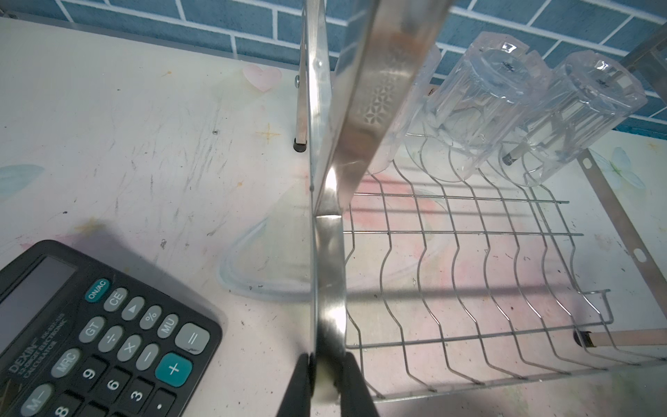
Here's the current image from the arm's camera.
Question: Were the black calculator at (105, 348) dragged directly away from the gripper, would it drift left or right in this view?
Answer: left

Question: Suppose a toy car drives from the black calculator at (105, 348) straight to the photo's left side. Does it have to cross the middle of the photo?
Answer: no

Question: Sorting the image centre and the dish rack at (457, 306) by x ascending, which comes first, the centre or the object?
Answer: the centre

